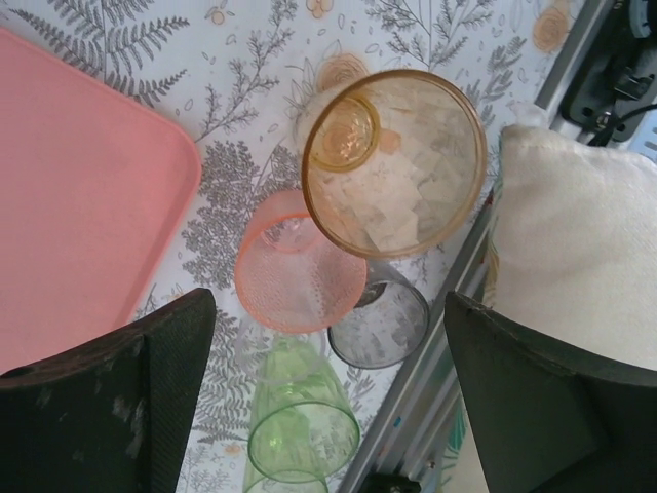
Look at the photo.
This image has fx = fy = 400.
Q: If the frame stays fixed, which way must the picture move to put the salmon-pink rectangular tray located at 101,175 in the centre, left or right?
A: Right.
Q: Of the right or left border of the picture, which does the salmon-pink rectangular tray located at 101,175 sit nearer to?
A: Left.
